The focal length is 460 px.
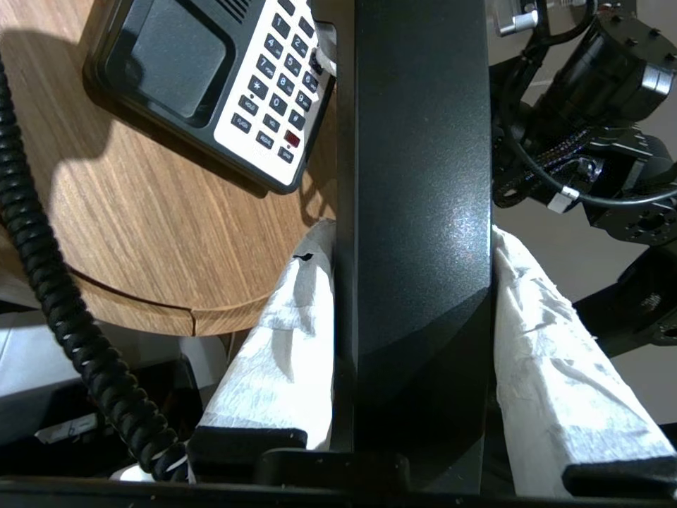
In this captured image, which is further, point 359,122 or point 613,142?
point 613,142

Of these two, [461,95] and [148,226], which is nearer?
[461,95]

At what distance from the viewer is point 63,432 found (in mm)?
560

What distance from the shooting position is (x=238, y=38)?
283 mm

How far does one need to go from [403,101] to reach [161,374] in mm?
696

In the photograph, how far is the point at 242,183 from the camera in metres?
0.345

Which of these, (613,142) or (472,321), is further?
(613,142)

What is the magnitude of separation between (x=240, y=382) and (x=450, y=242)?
0.047 metres

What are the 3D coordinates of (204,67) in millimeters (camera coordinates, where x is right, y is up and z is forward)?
(-77, 109, 273)

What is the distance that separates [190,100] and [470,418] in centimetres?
24.4

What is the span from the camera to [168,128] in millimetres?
268

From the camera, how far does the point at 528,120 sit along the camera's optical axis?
0.324m

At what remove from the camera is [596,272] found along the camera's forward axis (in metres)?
0.832

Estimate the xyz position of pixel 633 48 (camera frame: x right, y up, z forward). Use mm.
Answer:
(175, 122, 261)

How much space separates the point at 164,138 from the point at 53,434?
44.6 cm

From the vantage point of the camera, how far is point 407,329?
0.295 ft

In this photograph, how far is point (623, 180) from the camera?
31.6cm

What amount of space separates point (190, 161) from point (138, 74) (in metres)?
0.072

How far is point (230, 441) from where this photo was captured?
0.061m

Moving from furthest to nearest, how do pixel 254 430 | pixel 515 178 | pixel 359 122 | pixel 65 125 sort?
pixel 515 178, pixel 65 125, pixel 359 122, pixel 254 430

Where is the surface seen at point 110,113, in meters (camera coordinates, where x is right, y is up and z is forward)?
(-0.126, 0.078, 0.264)

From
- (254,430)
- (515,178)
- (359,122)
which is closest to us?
(254,430)

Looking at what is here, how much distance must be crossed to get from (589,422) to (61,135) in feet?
0.890
